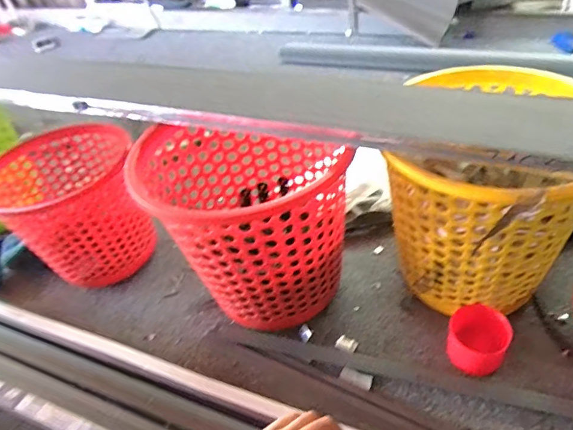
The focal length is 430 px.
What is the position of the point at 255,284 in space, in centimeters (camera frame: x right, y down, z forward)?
(-3.4, 7.8, 49.0)

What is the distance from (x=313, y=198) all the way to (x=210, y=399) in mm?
285

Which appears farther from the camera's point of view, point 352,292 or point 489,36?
point 489,36

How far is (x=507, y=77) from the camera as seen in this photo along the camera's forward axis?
1.687ft

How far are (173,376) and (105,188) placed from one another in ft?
0.851

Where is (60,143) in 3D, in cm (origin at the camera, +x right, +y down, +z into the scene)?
(-36.0, -11.4, 72.1)

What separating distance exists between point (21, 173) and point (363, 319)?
57.0 cm

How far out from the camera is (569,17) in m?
1.391

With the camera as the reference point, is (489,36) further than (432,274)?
Yes

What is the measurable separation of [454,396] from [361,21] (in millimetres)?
1567

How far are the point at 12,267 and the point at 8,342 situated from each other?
16.4 centimetres

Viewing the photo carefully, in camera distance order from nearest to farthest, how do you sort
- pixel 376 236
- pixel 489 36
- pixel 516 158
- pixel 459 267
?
pixel 516 158
pixel 459 267
pixel 376 236
pixel 489 36

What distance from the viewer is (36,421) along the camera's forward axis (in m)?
0.553

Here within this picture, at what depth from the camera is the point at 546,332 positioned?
50.8 centimetres

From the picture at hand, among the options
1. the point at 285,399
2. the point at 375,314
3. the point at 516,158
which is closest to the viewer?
the point at 516,158

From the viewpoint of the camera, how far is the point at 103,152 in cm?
73.8

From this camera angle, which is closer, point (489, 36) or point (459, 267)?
point (459, 267)

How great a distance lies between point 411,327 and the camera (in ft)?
1.806

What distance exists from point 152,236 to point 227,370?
27.1 centimetres

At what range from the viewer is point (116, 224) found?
64.5 cm

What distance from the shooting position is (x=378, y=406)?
0.488m

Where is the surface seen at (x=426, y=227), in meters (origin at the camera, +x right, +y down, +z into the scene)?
(0.151, 0.014, 0.451)

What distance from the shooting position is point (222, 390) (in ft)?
1.724
